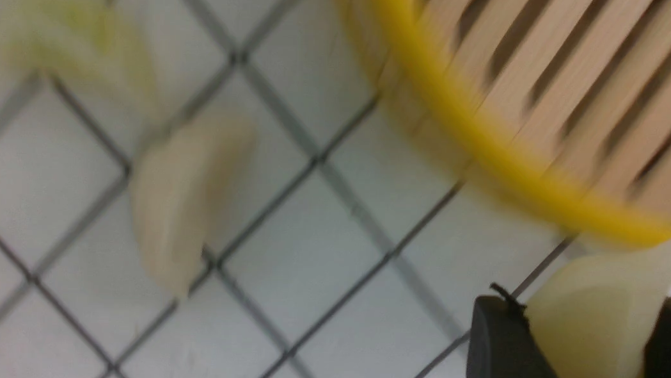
> How far is the cream dumpling at column 183, row 202 from me, looking through this camera?
(1) 12 in
(2) 20 in
(3) 7 in
(4) 4 in
3
> Guess how far point column 20, row 319 is from the lens.
(1) 11 in
(2) 8 in
2
> closer one? the pale green dumpling at column 600, row 337 / point column 64, row 257
(1) the pale green dumpling at column 600, row 337
(2) point column 64, row 257
1
> Distance of point column 222, row 244 from the lens?
(1) 8 in
(2) 13 in
1
> So how far away from us is point column 104, row 41 in this picture?
(1) 7 in
(2) 12 in
1
> what is distance of point column 483, row 229 to the camera
(1) 12 in
(2) 8 in
(3) 19 in
(4) 5 in
2
> How far off is point column 62, row 339 from whoever took this picture?
(1) 4 in
(2) 8 in
2
> Checking: how far is the pale green dumpling at column 600, row 337 from the cream dumpling at column 183, row 202?
(1) 1 in
(2) 2 in
(3) 5 in
(4) 3 in
3
